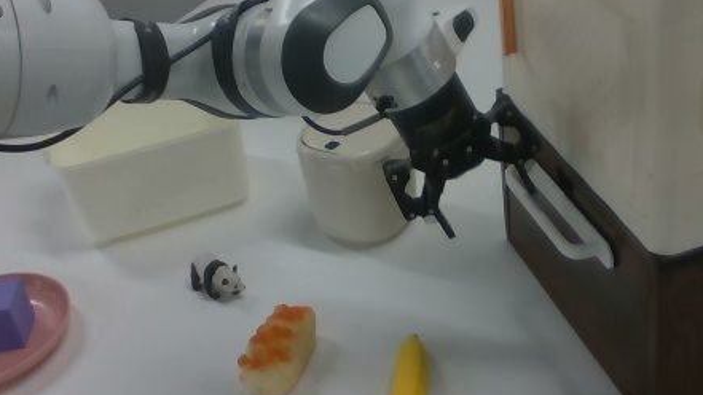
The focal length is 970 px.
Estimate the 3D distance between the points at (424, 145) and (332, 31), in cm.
18.4
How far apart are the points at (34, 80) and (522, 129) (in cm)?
48.1
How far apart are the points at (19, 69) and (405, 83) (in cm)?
35.4
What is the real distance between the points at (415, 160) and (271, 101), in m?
0.192
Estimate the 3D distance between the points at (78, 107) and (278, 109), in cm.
20.3
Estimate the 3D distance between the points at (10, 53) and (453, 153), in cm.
45.5
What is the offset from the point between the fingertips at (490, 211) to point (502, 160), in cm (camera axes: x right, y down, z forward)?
0.7, -5.0, -4.7
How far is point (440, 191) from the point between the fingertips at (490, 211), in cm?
7.0
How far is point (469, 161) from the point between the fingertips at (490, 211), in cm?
7.2
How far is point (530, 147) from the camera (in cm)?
92.4
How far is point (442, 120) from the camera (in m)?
0.865
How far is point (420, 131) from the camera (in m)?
0.870
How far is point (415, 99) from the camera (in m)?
0.842
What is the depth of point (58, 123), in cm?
60.6
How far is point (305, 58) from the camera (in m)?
0.733
